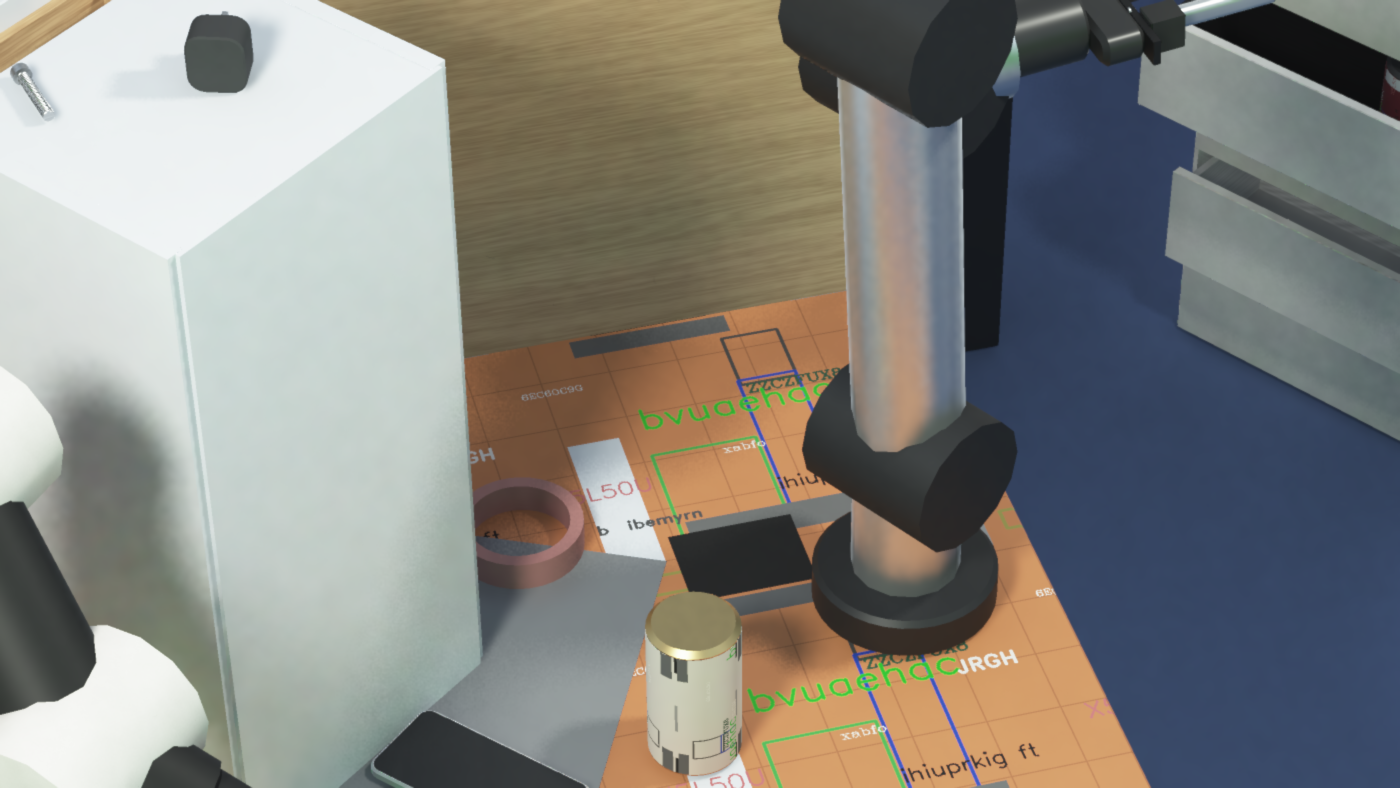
Query: Is pixel (x=1097, y=622) farther from the camera than the can at (x=694, y=683), or is it the other way around?
A: pixel (x=1097, y=622) B: the can at (x=694, y=683)
Result: A: pixel (x=1097, y=622)
Query: distance from camera to pixel (x=958, y=205)?
A: 5.13 meters B: 2.48 meters C: 1.20 meters
Result: B: 2.48 meters
Query: Is the separation between the charger at (x=218, y=53) and the camera under 1.2 meters?
A: Yes B: No
Result: B: No
Query: So how far is the bolt at (x=31, y=89) from the charger at (x=218, y=53)?
A: 0.18 meters B: 0.12 meters
Result: B: 0.12 meters
